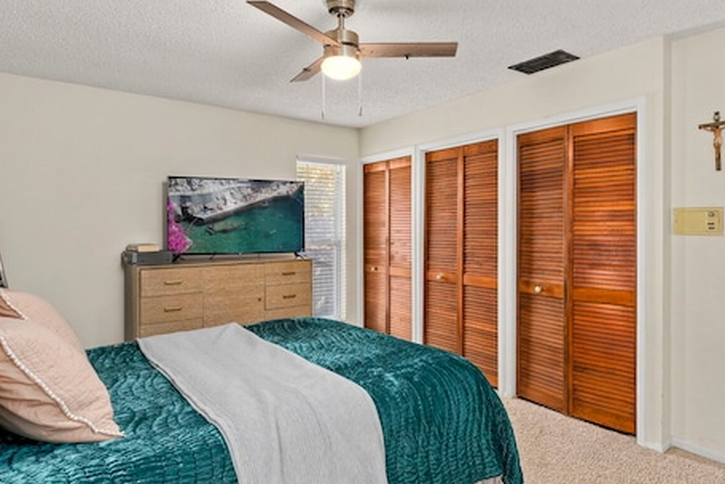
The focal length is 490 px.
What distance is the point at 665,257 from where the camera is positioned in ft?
8.99

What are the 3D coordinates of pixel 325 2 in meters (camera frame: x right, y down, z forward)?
(-0.17, -1.17, 2.33)

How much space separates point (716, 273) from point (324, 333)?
2.23 meters

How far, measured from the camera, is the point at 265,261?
4340 mm

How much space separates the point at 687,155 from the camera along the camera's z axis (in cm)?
271

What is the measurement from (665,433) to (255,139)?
4.02 m

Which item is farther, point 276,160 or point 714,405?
point 276,160

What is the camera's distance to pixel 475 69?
10.9ft

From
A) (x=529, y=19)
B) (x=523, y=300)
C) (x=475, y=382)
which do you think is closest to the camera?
(x=475, y=382)

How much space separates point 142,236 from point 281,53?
2.08 m

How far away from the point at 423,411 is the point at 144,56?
111 inches

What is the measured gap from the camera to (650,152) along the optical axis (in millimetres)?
2753

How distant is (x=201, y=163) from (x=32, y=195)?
1.26 m

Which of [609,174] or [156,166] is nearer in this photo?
[609,174]

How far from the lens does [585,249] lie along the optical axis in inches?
124

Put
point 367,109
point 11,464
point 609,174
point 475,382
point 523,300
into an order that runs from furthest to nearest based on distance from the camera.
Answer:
point 367,109 > point 523,300 > point 609,174 > point 475,382 > point 11,464

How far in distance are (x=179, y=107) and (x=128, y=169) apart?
693 millimetres

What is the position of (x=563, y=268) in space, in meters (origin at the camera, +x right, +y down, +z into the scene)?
(1.40, 0.18, 3.29)

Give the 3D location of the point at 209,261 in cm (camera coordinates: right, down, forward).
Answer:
(-128, 16, 423)

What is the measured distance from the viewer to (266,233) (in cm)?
457

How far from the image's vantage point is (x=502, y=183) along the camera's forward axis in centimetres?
370

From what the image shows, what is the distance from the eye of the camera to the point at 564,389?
130 inches

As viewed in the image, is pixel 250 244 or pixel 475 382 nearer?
pixel 475 382
